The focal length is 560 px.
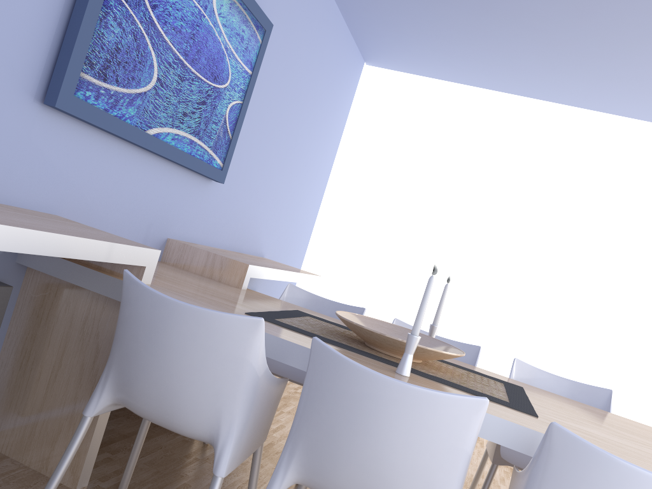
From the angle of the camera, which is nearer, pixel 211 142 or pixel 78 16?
pixel 78 16

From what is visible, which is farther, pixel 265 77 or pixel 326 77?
pixel 326 77

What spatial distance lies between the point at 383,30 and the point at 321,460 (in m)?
3.53

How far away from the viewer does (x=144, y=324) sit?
1488 millimetres

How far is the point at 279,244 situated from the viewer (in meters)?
4.25

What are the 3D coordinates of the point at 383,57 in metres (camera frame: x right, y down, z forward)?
(0.48, -1.55, 4.69)

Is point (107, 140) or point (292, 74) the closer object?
point (107, 140)

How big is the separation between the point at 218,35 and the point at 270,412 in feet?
5.75

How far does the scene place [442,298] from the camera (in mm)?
2422

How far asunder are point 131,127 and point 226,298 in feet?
2.53

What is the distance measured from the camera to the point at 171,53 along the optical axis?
7.60ft

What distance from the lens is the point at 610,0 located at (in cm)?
295

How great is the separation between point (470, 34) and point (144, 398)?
3.28 meters

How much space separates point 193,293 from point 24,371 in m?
0.64

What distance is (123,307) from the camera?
155cm

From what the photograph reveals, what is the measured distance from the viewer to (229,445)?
4.83 ft

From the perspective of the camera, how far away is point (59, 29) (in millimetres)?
1856

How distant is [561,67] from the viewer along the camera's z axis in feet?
12.7

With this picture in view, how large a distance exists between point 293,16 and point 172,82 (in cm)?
132

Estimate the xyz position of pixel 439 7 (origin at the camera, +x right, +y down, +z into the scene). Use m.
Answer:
(0.72, -1.50, 3.58)

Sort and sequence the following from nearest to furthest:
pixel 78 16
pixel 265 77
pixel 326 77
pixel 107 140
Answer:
pixel 78 16 → pixel 107 140 → pixel 265 77 → pixel 326 77

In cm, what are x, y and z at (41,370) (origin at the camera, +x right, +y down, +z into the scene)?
(-98, 44, 196)

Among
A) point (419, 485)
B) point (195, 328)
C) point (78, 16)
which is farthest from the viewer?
point (78, 16)
